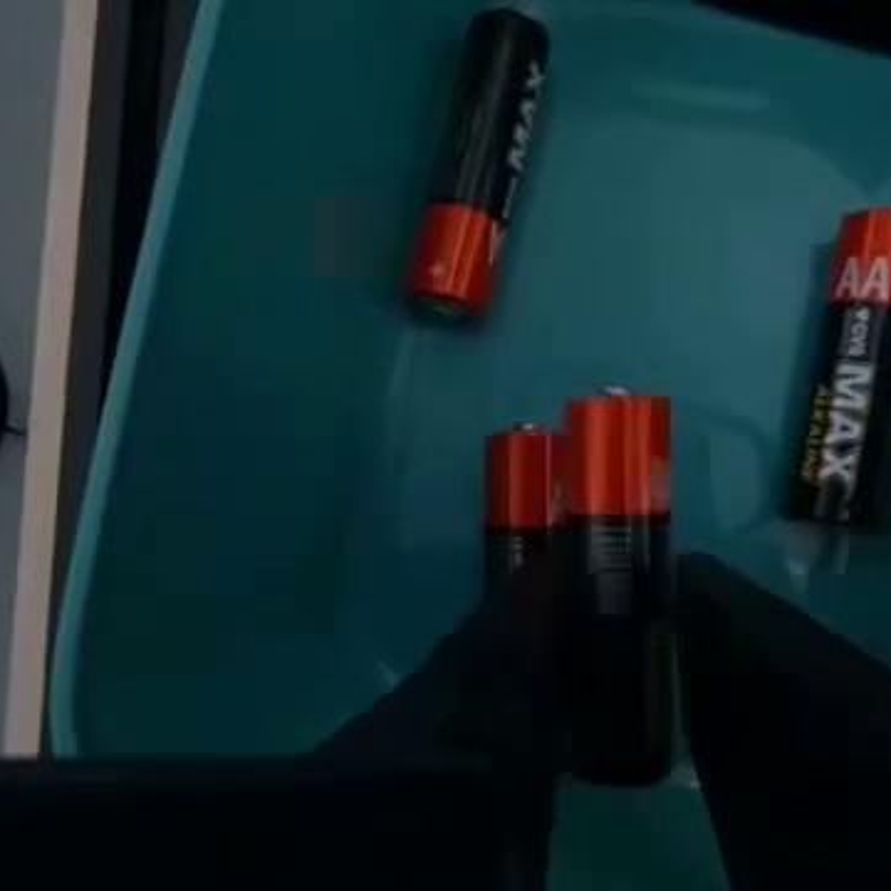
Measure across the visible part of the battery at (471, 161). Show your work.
True span ~ 1.3 cm
Edges: (440, 154), (522, 174)
Span in the image = sqrt((522 - 440)**2 + (174 - 154)**2) = 84 px
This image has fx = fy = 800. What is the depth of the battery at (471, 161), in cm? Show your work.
Depth = focal length * true span / span in the image = 800 * 1.3 / 84 = 12.4 cm
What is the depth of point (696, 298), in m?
0.13
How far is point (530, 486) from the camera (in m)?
0.11
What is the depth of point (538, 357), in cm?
12.8
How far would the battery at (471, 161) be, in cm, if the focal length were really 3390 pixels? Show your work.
Depth = focal length * true span / span in the image = 3390 * 1.3 / 84 = 52.5 cm
